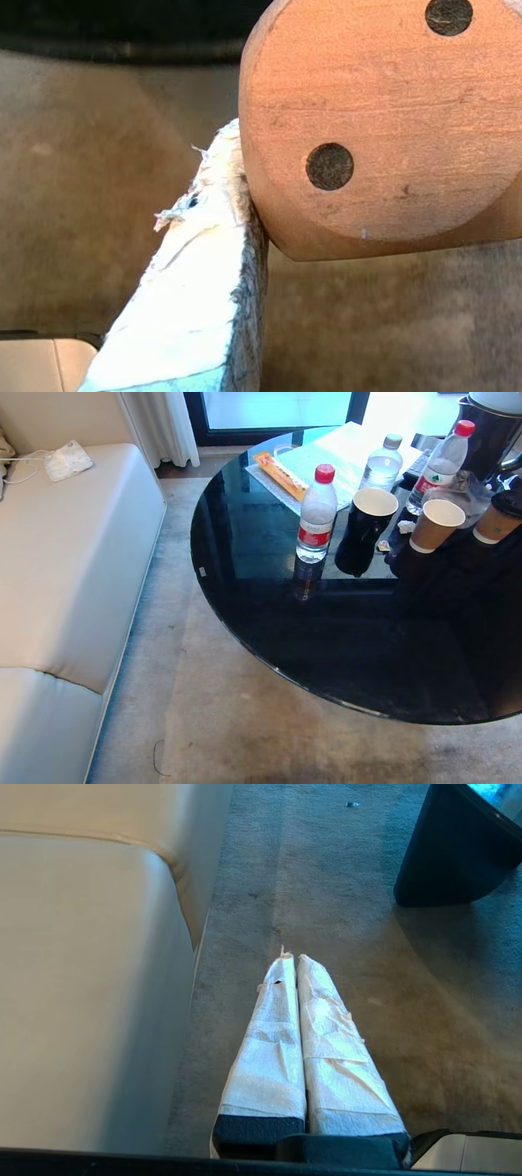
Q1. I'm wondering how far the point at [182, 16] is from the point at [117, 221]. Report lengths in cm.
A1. 48.4

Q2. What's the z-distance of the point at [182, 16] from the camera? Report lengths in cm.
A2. 29.8

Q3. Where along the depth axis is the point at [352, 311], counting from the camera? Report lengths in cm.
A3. 65.1

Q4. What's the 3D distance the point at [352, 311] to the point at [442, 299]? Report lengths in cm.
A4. 10.6

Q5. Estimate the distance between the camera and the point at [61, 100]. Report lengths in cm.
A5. 81.5

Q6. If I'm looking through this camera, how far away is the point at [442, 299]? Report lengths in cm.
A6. 63.2

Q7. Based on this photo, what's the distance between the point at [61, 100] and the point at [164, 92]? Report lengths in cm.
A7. 14.5

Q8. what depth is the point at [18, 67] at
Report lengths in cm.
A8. 84.8

